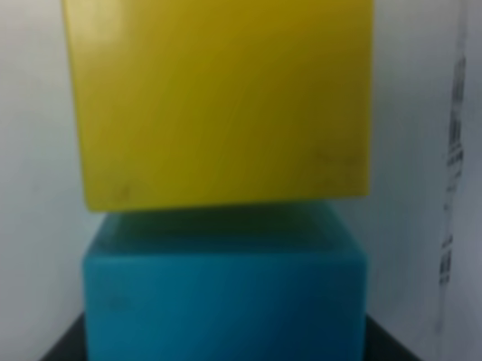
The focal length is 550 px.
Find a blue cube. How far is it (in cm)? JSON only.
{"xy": [224, 318], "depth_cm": 8.4}
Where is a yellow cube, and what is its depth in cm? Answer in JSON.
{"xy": [220, 82], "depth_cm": 7.3}
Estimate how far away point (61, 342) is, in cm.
9.8
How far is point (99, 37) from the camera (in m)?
0.072
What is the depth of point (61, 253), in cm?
11.6
